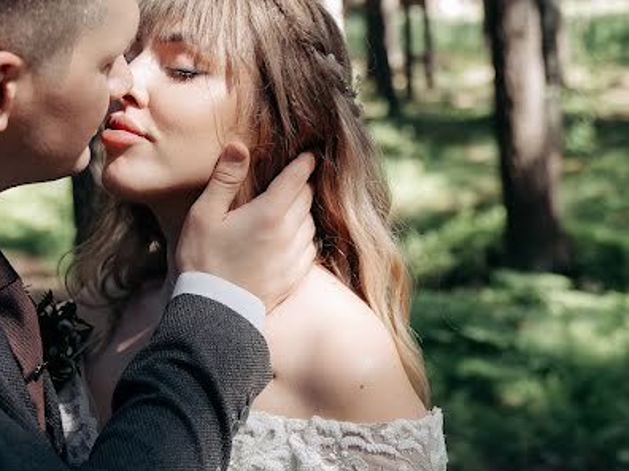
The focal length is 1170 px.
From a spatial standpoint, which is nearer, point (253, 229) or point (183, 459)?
point (183, 459)

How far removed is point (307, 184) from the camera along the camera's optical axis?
7.48ft

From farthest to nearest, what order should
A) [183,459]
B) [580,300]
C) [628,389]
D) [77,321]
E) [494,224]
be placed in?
[494,224] → [580,300] → [628,389] → [77,321] → [183,459]

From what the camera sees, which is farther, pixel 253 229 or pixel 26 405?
pixel 253 229

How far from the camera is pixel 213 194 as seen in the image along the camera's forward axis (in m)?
2.11

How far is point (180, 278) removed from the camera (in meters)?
1.91

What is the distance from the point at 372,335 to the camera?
219cm

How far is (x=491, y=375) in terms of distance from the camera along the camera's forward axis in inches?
304

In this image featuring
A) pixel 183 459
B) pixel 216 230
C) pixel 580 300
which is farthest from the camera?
pixel 580 300

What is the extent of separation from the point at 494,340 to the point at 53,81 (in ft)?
22.0

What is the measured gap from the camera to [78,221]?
13.7 feet

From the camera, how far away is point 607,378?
8.07 meters

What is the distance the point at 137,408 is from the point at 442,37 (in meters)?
34.2

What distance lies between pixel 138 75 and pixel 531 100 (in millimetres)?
9284

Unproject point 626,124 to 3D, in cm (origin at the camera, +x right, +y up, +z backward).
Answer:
(554, 199, -2042)

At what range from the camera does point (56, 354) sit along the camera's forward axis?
2286 mm

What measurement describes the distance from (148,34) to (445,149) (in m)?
16.9

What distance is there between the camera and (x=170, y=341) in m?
1.74

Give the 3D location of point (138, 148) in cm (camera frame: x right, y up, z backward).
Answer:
(-33, 16, -228)

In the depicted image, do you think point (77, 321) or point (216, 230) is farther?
point (77, 321)

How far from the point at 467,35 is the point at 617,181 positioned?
63.4 feet

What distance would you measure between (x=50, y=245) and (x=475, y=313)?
5.95 metres

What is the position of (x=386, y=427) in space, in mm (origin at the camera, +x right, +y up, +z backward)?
(130, -347, -2099)
